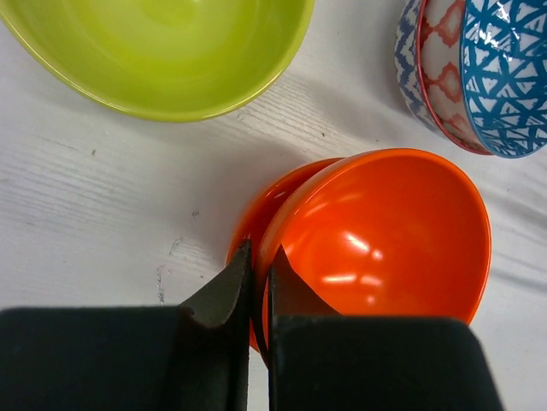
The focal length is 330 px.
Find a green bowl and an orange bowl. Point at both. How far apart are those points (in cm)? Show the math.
Green bowl: pixel (164, 60), depth ≈ 14.8 cm
Orange bowl: pixel (385, 231), depth ≈ 17.7 cm
Gap across the image ≈ 13.3 cm
Depth gap = 17.7 - 14.8 = 2.9 cm
Straight-line distance = sqrt(gap across the image^2 + depth gap^2) = sqrt(13.3^2 + 2.9^2) = 13.6 cm
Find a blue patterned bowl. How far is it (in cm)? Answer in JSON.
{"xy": [504, 34], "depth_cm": 19.9}
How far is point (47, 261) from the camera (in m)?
0.173
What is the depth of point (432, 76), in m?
0.153
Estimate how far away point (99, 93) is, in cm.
11.3
